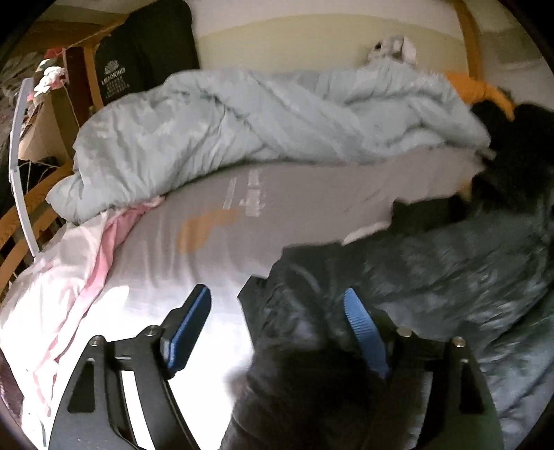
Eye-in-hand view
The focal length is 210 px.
- the spot at 157,141 distance to camera (centimetres): 43.0
- distance between the spot at 320,182 and the spot at 144,72 (centimetres): 85.8
- the spot at 144,72 depth (from camera) (centimetres): 56.9
